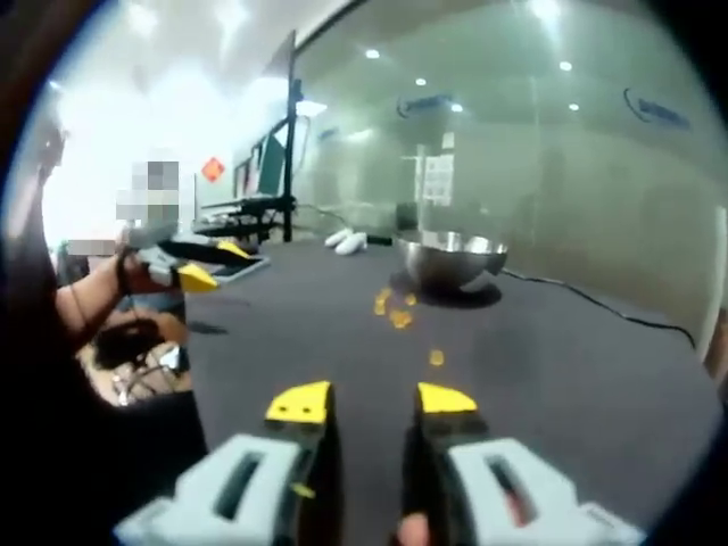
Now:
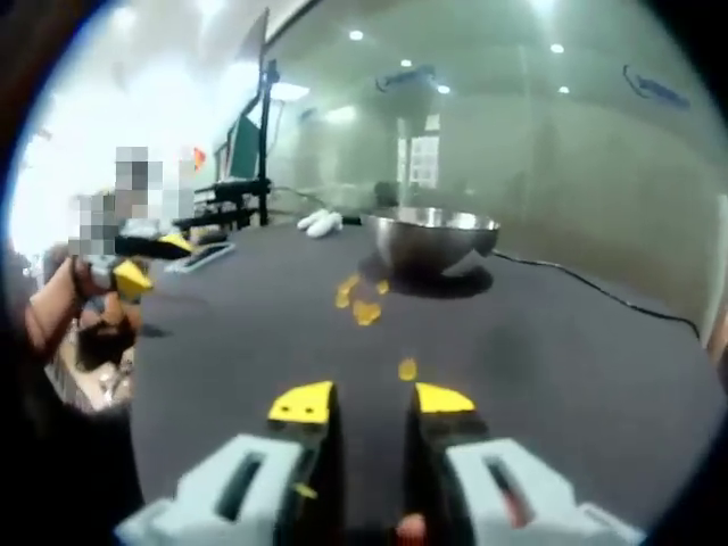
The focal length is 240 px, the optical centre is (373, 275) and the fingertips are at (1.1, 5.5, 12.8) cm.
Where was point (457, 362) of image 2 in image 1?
[470, 365]
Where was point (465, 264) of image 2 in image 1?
[479, 282]
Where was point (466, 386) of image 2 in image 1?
[472, 387]
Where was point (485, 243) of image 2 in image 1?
[495, 265]
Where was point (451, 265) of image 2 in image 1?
[467, 282]
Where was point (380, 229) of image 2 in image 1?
[409, 252]
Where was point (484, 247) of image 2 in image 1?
[494, 267]
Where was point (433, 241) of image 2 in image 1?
[453, 263]
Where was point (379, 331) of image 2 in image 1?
[411, 334]
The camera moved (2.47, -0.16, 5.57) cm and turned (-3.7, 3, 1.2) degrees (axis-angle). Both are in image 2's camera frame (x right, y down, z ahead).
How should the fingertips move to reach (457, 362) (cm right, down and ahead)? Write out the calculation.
Match in image 1: (470, 365)
Lens distortion: too large to triangulate
Estimated depth ≈ 17.3 cm
Right of the camera ≈ 6.6 cm
Down from the camera ≈ 6.9 cm
Offset = (right, down, depth) − fingertips = (6.6, 6.9, 17.3) − (1.1, 5.5, 12.8) = (5.5, 1.4, 4.5) cm
Between the fingers? no
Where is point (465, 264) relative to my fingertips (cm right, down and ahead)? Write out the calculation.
Match in image 1: (479, 282)
Lens distortion: small
Without the rotation = (479, 282) rotated by (3.7, -3, -1.2) degrees = (464, 264)
Parallax in x = 464 − 465 = -1 px, too small to triangulate
Estimated depth ≈ 26.7 cm
Right of the camera ≈ 10.8 cm
Down from the camera ≈ -1.3 cm
Offset = (right, down, depth) − fingertips = (10.8, -1.3, 26.7) − (1.1, 5.5, 12.8) = (9.7, -6.8, 13.9) cm
Between the fingers? no
